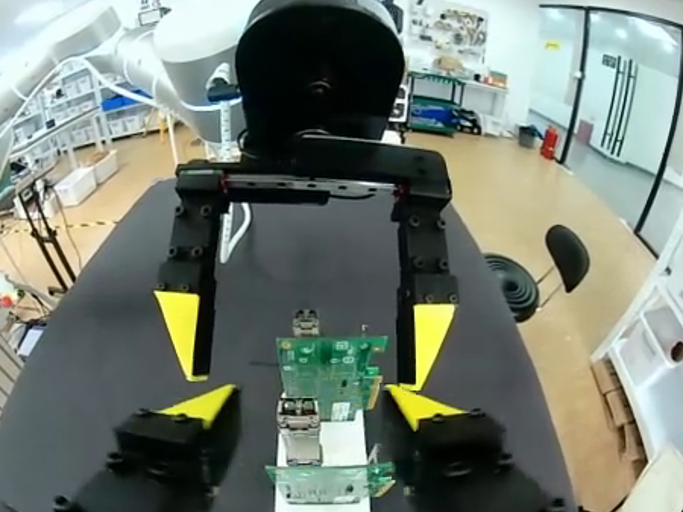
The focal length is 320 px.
Okay, the spot at (322,406) versus the spot at (524,123): which one's closer to the camera?
Answer:
The spot at (322,406)
Work out how far the spot at (524,123) is from the spot at (550,356). Measure in cm.
Answer:
407 centimeters
Tell me which of the spot at (457,117) and the spot at (61,344) sits nearer to the lens.
Answer:
The spot at (61,344)
Find the depth of the spot at (569,401). Measure in cm.
Answer:
102 centimeters
